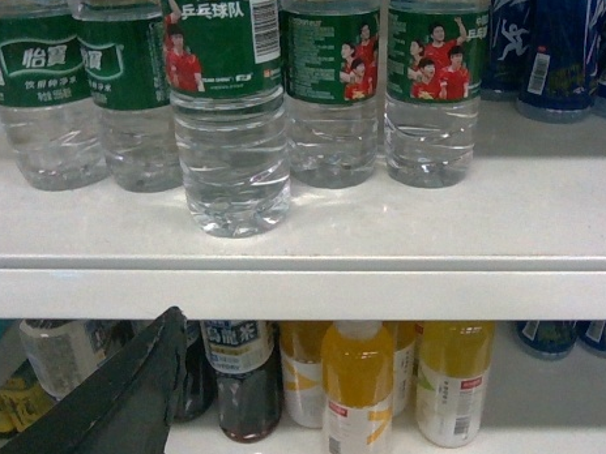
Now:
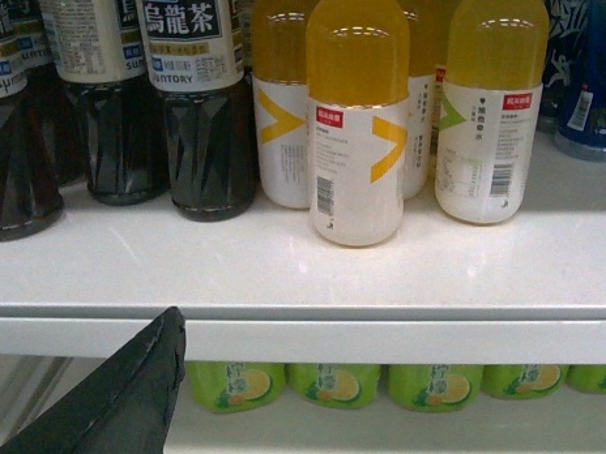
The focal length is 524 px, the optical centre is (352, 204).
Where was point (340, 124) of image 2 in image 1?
[346, 414]
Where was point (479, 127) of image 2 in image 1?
[446, 395]
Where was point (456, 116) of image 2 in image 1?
[429, 384]
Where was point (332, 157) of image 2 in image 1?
[340, 429]
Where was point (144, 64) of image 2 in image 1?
[200, 333]
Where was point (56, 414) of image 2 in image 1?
on the gripper
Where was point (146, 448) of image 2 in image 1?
on the gripper
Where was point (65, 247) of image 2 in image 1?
out of view
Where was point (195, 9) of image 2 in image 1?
[243, 331]
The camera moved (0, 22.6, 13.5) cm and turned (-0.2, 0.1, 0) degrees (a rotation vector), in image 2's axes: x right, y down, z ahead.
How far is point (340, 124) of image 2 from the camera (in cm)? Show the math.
Same point in image 1: (346, 414)
Lens distortion: small
Corrected for the turn = (346, 414) rotated by (0.2, -0.1, 0) degrees = (345, 412)
Parallax in y = 412 − 124 = 288 px
Pixels from centre = 412 − 204 = 208 px
Depth = (focal length × move down − pixels from centre × move ahead) ÷ parallax = (524 × 22.6 − 208 × 13.5) ÷ 288 = (11842.4 − 2808) ÷ 288 = 9034.4 ÷ 288 = 31.4 cm
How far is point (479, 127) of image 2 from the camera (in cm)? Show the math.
Same point in image 1: (446, 395)
Lens distortion: small
Corrected for the turn = (446, 395) rotated by (0.2, -0.1, 0) degrees = (445, 393)
Parallax in y = 393 − 127 = 266 px
Pixels from centre = 393 − 204 = 189 px
Depth = (focal length × move down − pixels from centre × move ahead) ÷ parallax = (524 × 22.6 − 189 × 13.5) ÷ 266 = (11842.4 − 2551.5) ÷ 266 = 9290.9 ÷ 266 = 34.9 cm
